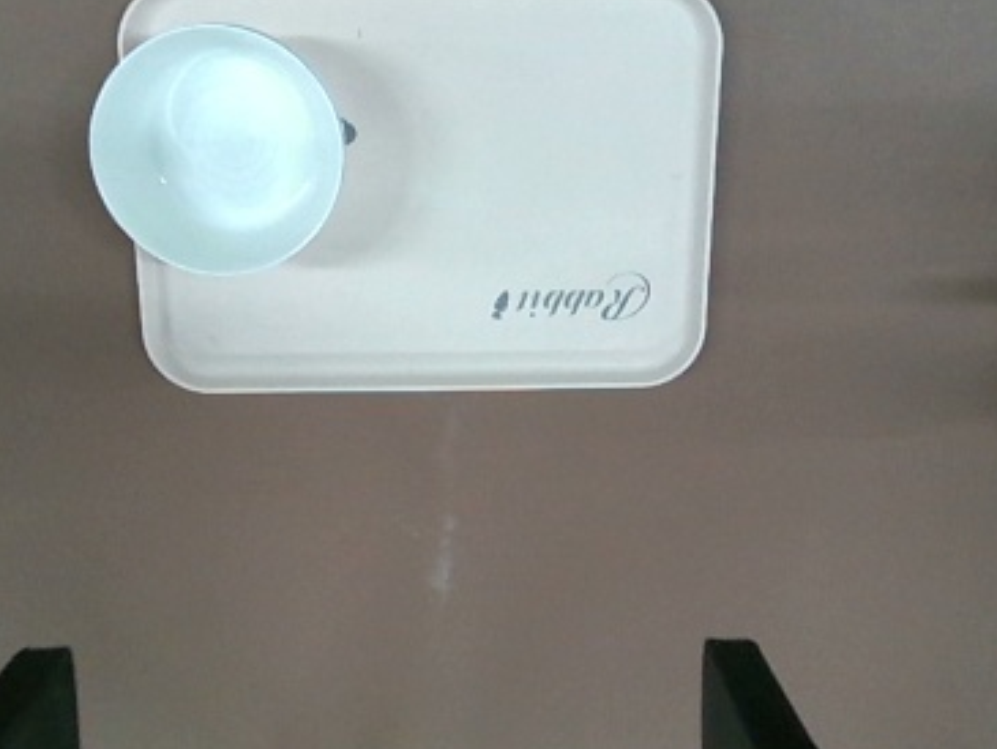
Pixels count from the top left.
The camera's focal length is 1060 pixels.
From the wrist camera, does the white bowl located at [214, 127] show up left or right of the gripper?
left
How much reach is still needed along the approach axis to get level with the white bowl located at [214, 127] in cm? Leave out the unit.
38.2
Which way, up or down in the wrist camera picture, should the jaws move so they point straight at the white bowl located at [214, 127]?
up
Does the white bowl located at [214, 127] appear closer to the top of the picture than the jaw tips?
yes
